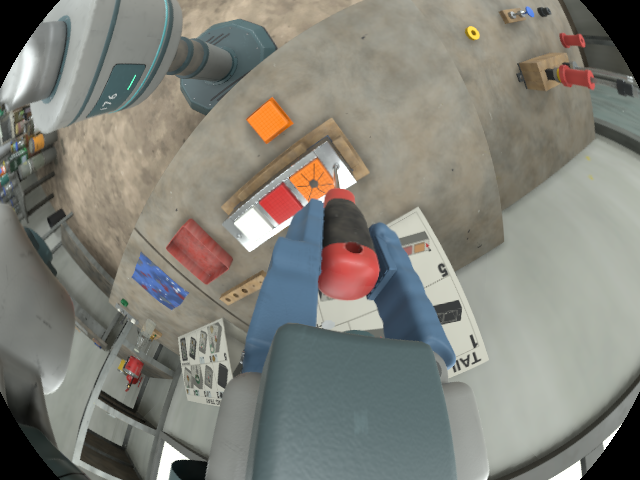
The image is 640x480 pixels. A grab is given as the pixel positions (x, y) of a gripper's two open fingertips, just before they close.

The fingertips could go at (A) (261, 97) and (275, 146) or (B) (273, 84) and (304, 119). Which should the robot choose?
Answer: A

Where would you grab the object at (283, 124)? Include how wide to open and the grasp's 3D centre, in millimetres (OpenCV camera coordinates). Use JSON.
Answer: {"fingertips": [[253, 133], [286, 107]], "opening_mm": 69, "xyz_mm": [-79, -188, 293]}

